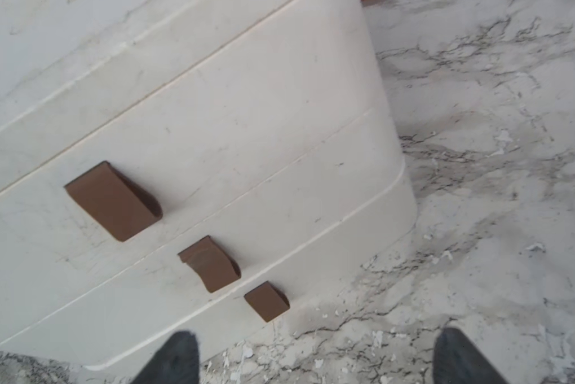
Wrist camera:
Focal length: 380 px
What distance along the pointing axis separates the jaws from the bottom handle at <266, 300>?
133 millimetres
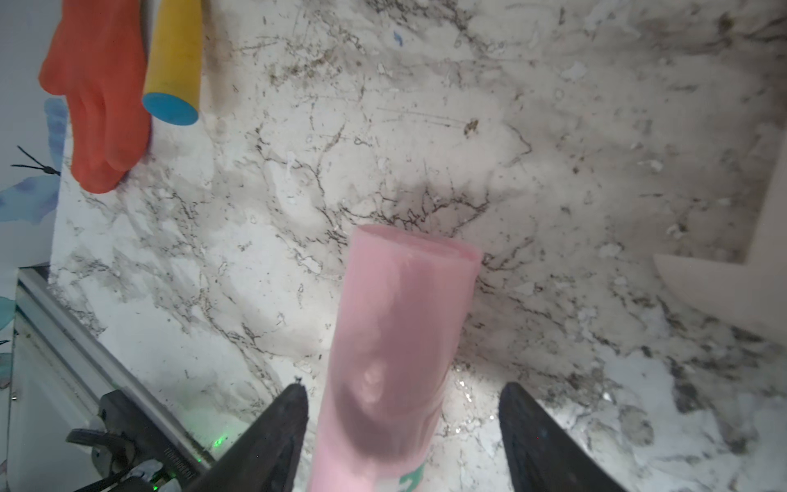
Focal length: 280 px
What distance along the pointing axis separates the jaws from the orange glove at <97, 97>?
163 millimetres
